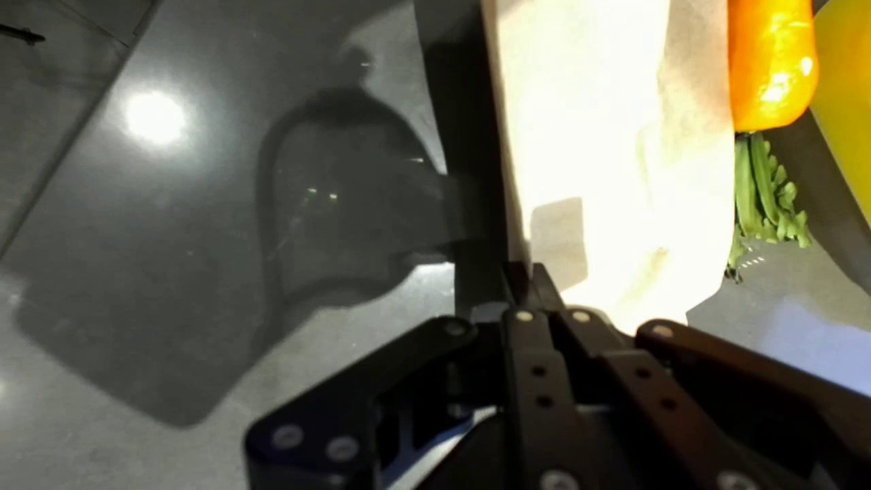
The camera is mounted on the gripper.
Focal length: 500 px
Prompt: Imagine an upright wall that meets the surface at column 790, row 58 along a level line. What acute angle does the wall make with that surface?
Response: 79°

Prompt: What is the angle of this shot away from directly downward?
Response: 18°

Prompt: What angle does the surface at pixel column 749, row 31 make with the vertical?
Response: 41°

